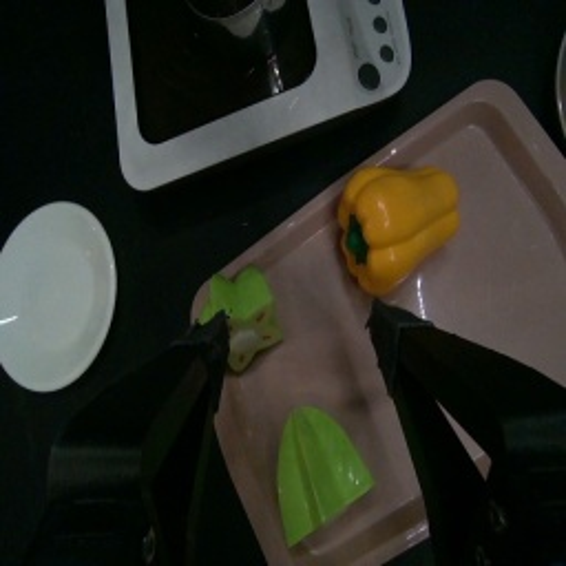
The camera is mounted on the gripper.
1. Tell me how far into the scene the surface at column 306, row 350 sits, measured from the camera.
Roughly 204 millimeters
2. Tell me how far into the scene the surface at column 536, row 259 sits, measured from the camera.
Roughly 190 millimeters
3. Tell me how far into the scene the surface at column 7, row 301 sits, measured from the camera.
Roughly 241 millimeters
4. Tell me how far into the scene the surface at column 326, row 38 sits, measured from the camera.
Roughly 192 millimeters
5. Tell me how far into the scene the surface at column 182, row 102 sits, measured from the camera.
Roughly 204 millimeters
